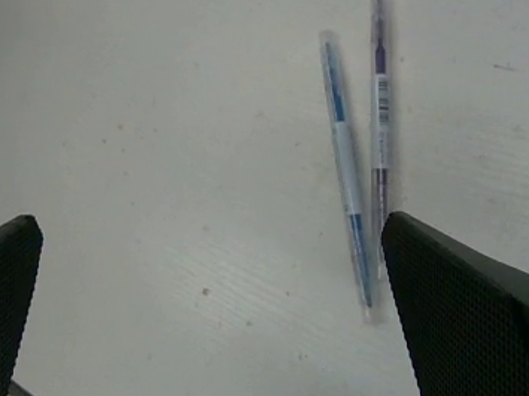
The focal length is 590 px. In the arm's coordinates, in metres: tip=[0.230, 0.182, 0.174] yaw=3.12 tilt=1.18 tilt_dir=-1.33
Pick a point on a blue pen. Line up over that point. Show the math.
Blue pen: pixel (347, 180)
Where the gripper would land: (390, 248)
Gap right in the picture ~ -0.018 m
Gap up in the picture ~ 0.034 m
Picture right, in the arm's axes = (cos(yaw), sin(yaw)) = (cos(3.12), sin(3.12)) = (-1.000, 0.022)
Picture up, in the arm's axes = (-sin(yaw), cos(yaw)) = (-0.022, -1.000)
Move = gap right * picture right + gap up * picture up = -0.018 * (-1.000, 0.022) + 0.034 * (-0.022, -1.000) = (0.017, -0.034) m
New position = tip + move = (0.230, 0.182) + (0.017, -0.034) = (0.247, 0.148) m
Distance to move = sqrt(0.017**2 + (-0.034)**2) = 0.038 m
Lined up already (within 0.02 m)? 0.038 >= 0.02, so no
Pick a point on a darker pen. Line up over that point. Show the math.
Darker pen: pixel (379, 107)
Where the gripper would land: (390, 248)
Gap right in the picture ~ 0.001 m
Gap up in the picture ~ 0.068 m
Picture right, in the arm's axes = (cos(yaw), sin(yaw)) = (cos(3.12), sin(3.12)) = (-1.000, 0.022)
Picture up, in the arm's axes = (-sin(yaw), cos(yaw)) = (-0.022, -1.000)
Move = gap right * picture right + gap up * picture up = 0.001 * (-1.000, 0.022) + 0.068 * (-0.022, -1.000) = (-0.002, -0.068) m
New position = tip + move = (0.230, 0.182) + (-0.002, -0.068) = (0.228, 0.114) m
Distance to move = sqrt((-0.002)**2 + (-0.068)**2) = 0.068 m
Lined up already (within 0.02 m)? 0.068 >= 0.02, so no
